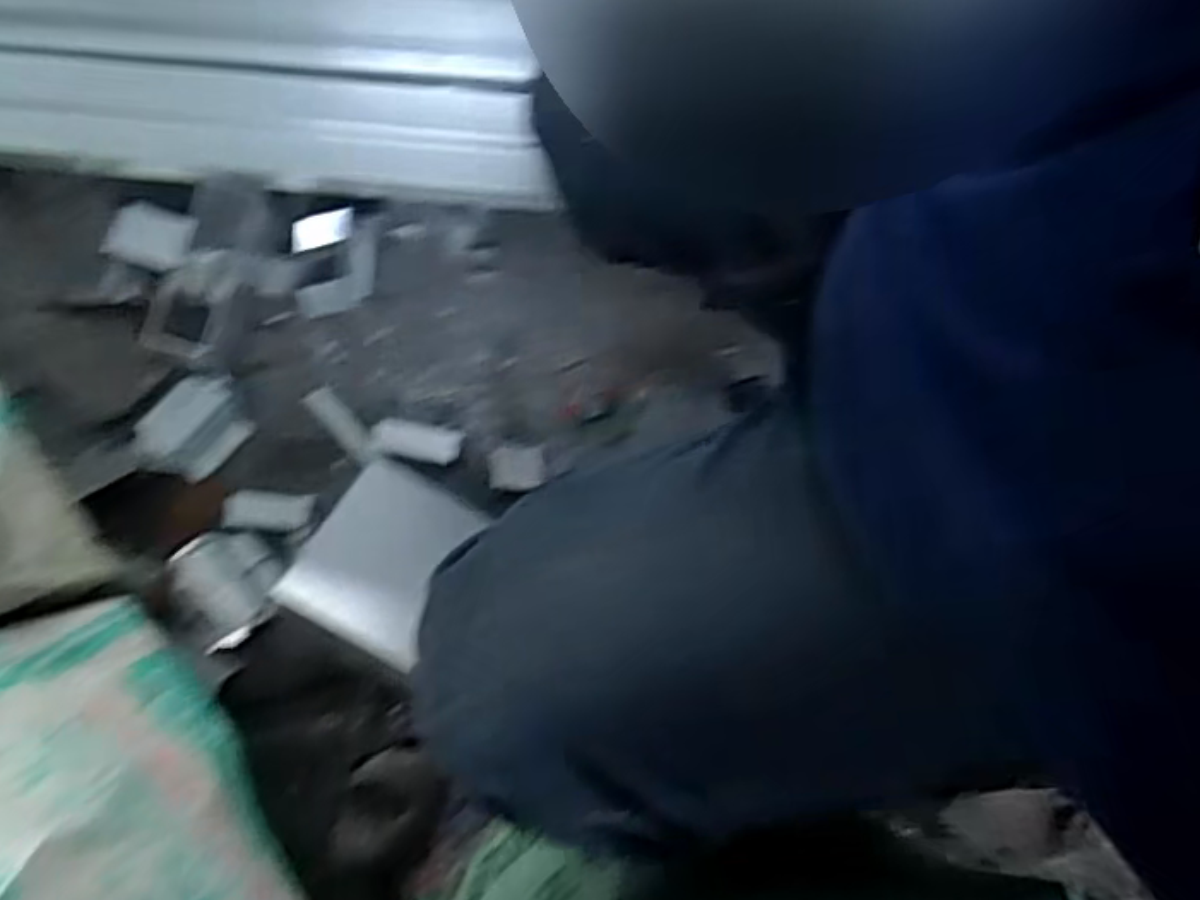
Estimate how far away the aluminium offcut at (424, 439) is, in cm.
87.0
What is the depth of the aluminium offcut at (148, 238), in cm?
88.1
